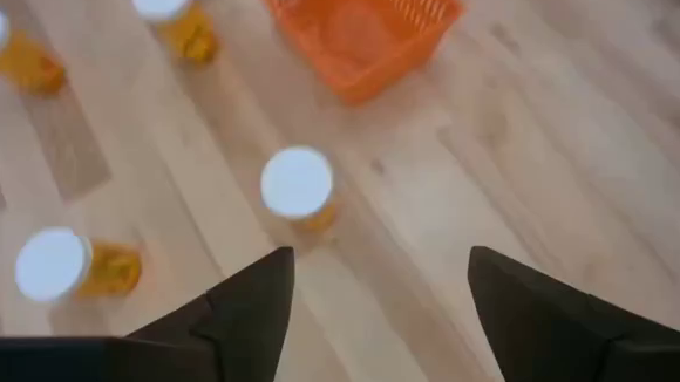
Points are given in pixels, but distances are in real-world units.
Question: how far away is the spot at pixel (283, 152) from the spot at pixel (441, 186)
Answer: 126 mm

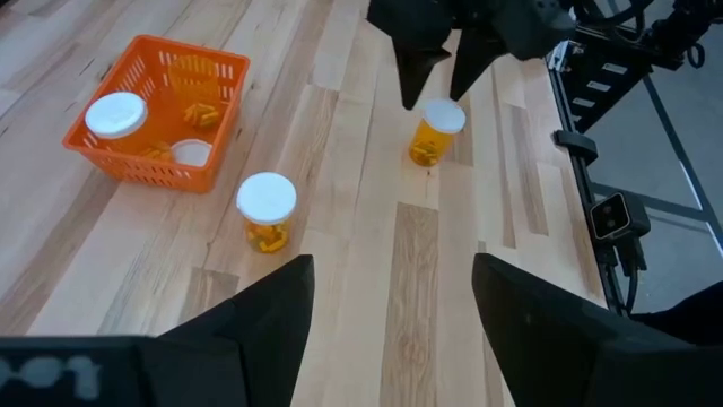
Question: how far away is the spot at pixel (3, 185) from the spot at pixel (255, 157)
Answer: 211 mm

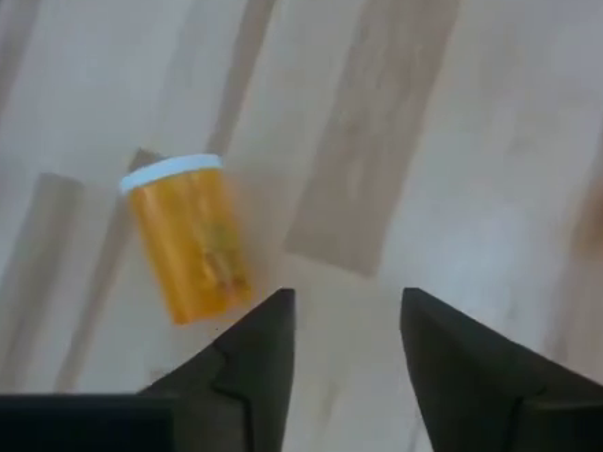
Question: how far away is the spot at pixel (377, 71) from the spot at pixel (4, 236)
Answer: 207 mm

